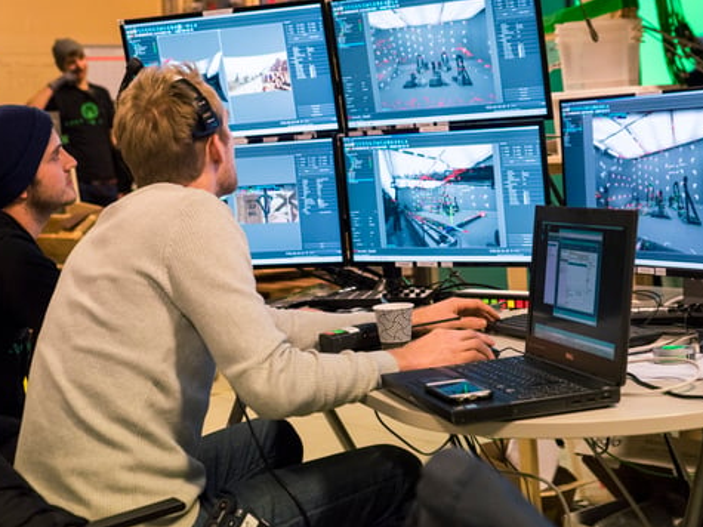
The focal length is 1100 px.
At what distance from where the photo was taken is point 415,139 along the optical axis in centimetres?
282

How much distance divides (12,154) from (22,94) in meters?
6.92

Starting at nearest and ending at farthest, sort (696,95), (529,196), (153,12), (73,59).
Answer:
1. (696,95)
2. (529,196)
3. (73,59)
4. (153,12)

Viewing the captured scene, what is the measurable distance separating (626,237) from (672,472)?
3.67ft

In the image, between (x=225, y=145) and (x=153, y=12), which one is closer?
(x=225, y=145)

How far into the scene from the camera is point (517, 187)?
8.80ft

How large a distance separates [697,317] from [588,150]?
1.52ft

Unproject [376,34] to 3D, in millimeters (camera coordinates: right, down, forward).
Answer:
(66, -602, 2883)

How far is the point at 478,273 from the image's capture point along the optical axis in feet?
14.1

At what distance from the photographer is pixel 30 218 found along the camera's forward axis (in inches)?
104

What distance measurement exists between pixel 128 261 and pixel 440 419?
57cm

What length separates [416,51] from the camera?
2840 mm

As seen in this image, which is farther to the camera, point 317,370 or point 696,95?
point 696,95

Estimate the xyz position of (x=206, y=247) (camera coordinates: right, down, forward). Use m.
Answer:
(-0.23, -0.03, 1.79)

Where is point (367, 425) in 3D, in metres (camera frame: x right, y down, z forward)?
(0.06, 0.62, 4.19)

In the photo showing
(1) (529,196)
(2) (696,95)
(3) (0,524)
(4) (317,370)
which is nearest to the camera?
(3) (0,524)

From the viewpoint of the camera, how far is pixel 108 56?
8846 millimetres

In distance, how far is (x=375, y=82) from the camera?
9.58 feet

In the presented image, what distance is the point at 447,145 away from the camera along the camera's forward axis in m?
2.77

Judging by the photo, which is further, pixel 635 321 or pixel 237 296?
pixel 635 321

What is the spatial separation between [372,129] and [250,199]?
1.34 ft

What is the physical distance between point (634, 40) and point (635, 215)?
154 cm

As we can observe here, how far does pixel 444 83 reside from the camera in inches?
111
